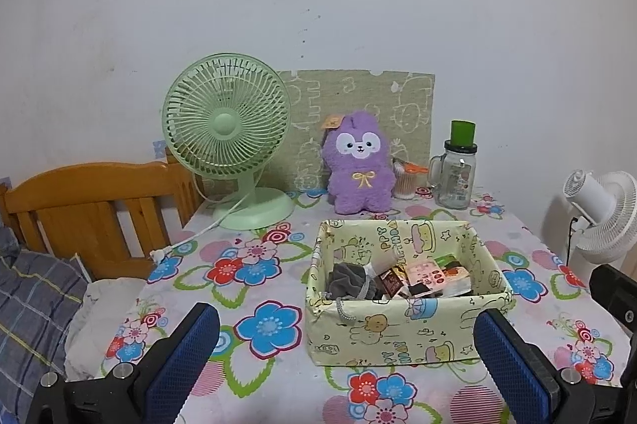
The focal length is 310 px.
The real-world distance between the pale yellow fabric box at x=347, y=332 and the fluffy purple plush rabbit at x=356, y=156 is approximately 40.8 cm.
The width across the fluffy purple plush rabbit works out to 12.7 cm.
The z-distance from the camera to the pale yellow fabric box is 25.9 cm.
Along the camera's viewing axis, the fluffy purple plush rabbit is 60.0 cm out.
